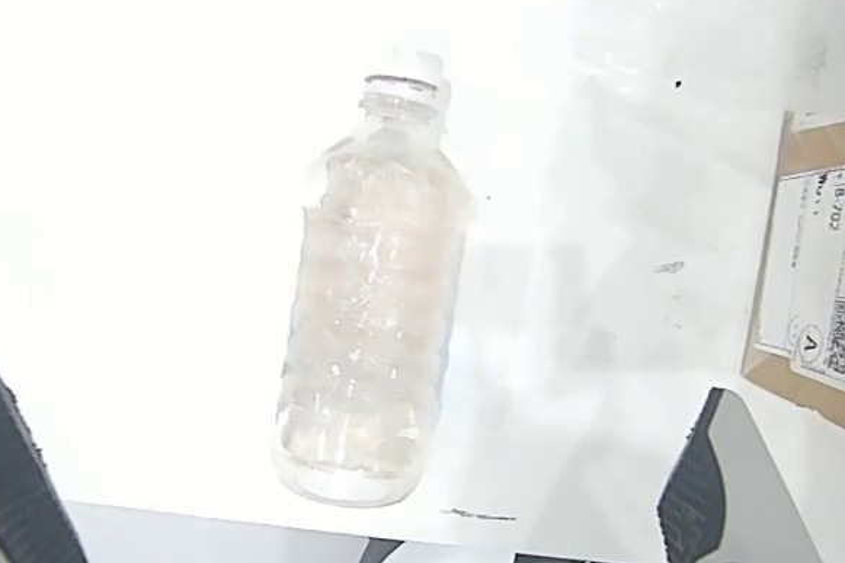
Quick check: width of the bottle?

64 mm

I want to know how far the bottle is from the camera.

265 mm

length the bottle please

200 mm

